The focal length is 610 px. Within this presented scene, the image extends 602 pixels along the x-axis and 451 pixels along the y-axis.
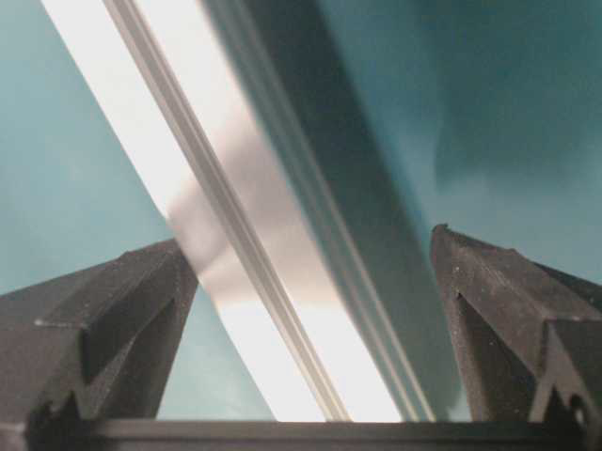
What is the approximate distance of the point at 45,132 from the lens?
7.66 inches

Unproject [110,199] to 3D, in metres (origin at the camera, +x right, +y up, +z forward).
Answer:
(-0.062, 0.011, 0.202)

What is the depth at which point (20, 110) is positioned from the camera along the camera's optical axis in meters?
0.192

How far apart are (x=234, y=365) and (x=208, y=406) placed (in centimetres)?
2.1

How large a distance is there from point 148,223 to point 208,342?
4.8cm

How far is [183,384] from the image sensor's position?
0.226 metres

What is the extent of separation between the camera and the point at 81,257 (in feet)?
0.691

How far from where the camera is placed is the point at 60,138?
0.640 feet

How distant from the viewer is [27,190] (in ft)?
0.664

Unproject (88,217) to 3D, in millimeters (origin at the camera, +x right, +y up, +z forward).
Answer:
(-70, 6, 205)

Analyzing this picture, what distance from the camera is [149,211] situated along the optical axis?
0.665ft

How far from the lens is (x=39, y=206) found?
205 mm

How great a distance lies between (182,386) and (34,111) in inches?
4.28

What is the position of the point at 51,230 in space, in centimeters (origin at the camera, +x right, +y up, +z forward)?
(-8.4, 0.1, 20.8)

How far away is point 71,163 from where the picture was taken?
0.198m

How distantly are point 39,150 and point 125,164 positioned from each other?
2.8 cm
